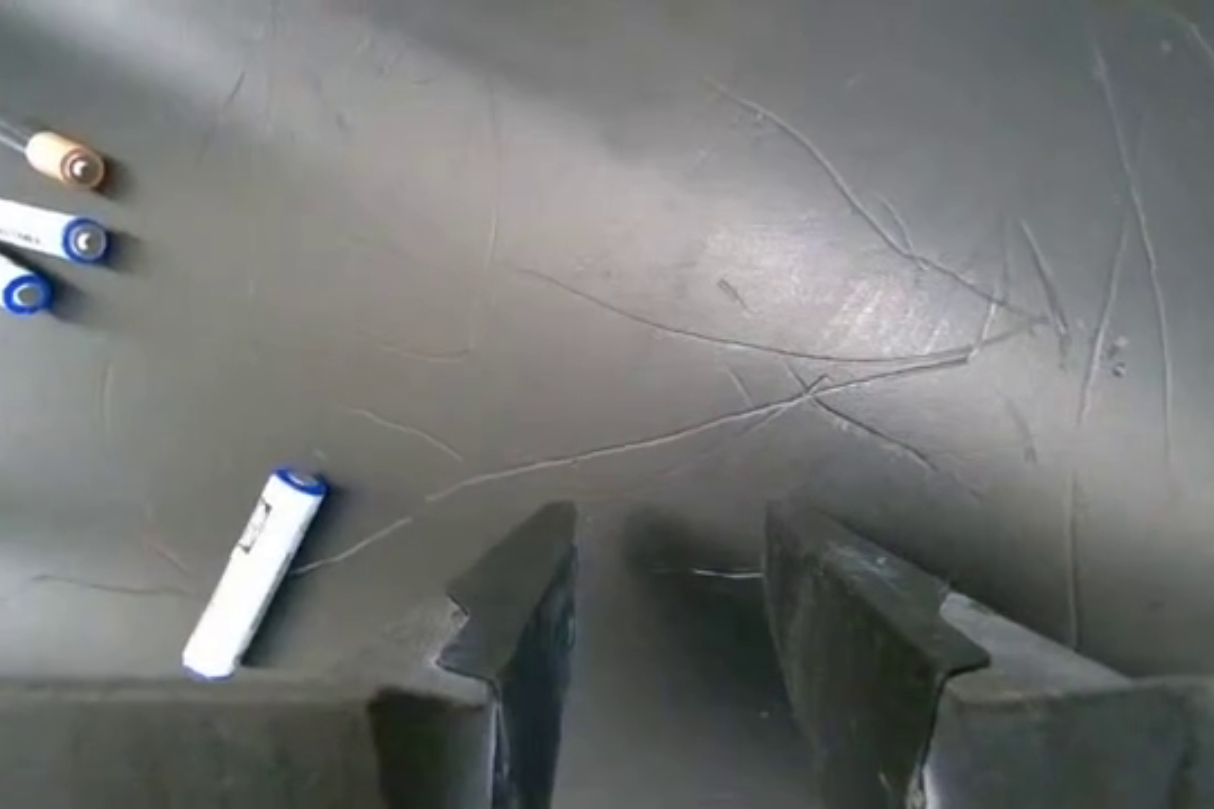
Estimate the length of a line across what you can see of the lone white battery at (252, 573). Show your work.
Actual size ≈ 1.1 cm
Edge pixels: (228, 561), (280, 587)
Size in the image = √((280 - 228)² + (587 - 561)²) = 58 px
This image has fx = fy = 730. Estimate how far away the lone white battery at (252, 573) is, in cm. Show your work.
Distance = focal length · actual size / size in the image = 730 · 1.1 / 58 = 13.8 cm
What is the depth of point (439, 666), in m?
0.061
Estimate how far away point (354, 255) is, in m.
0.150
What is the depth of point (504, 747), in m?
0.062
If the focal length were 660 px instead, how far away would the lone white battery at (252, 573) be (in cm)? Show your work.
Distance = focal length · actual size / size in the image = 660 · 1.1 / 58 = 12.5 cm
